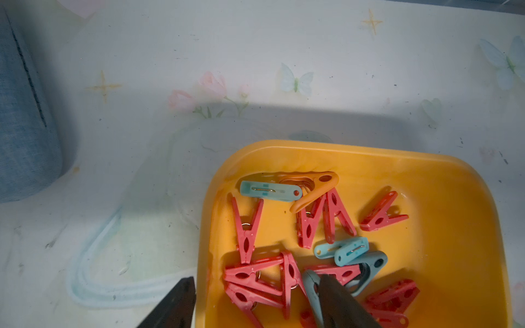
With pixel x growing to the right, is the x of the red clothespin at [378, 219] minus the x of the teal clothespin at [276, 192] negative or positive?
positive
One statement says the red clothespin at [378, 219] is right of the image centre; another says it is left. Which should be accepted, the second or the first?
the first
